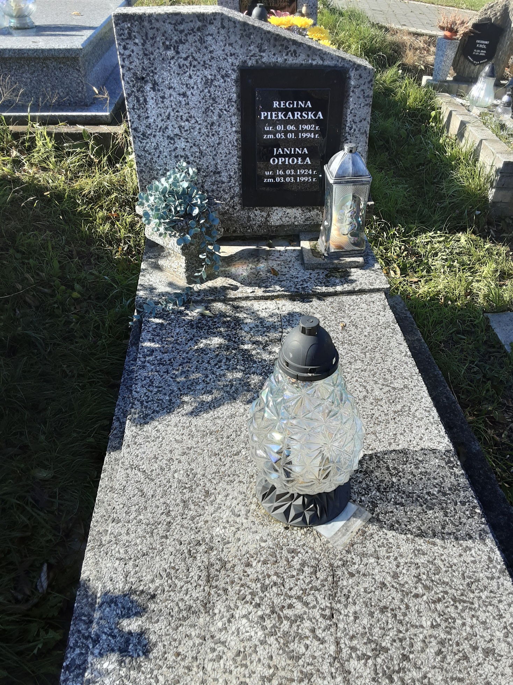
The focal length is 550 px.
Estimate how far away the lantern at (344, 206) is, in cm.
168.8
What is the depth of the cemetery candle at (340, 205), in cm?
168.8
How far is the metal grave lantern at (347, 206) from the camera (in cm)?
168.8
